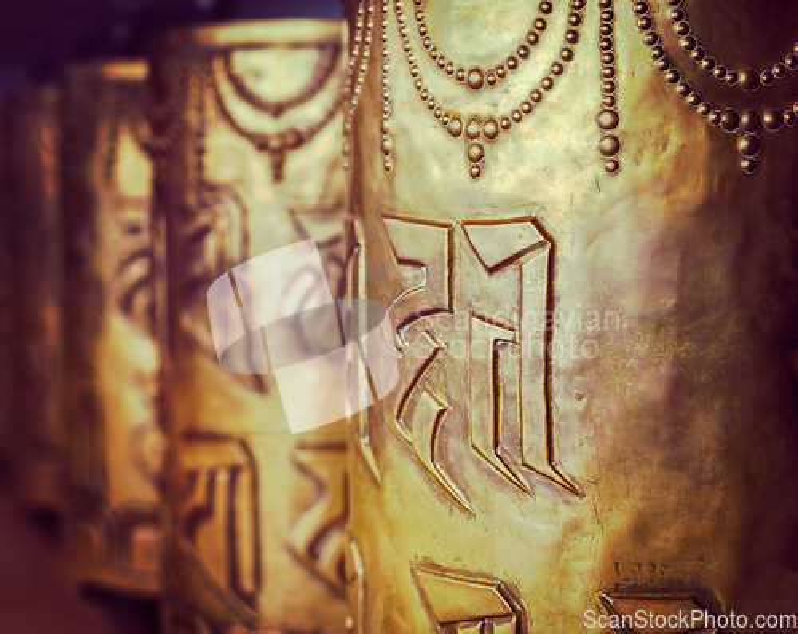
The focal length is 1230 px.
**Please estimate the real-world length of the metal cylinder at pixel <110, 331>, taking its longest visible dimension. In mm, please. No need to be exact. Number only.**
480

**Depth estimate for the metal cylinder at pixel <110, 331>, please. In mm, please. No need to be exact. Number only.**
1118

